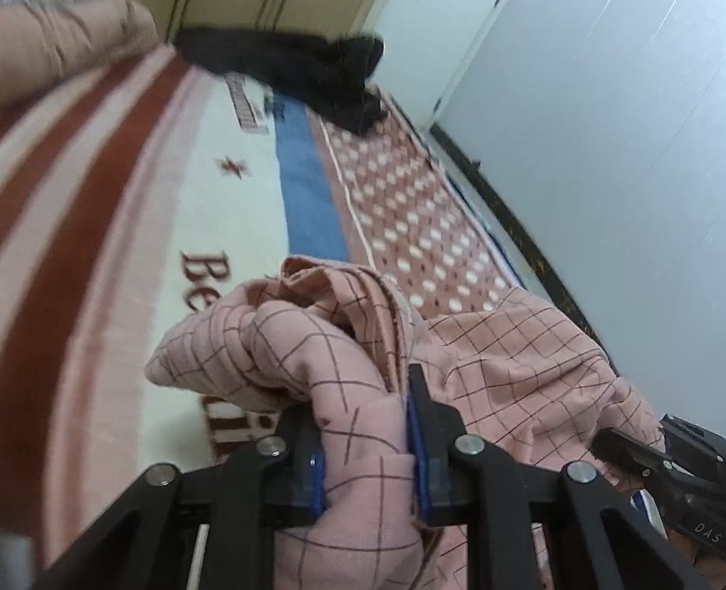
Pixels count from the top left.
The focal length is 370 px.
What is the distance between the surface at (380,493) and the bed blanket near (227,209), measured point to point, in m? Approximately 0.423 m.
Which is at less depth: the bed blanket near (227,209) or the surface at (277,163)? The bed blanket near (227,209).
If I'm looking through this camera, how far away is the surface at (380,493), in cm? Approximately 7.9 cm.
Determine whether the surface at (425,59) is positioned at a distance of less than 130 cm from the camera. No.
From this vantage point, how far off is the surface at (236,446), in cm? Approximately 26.1 cm.
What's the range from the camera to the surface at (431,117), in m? Approximately 2.654 m.
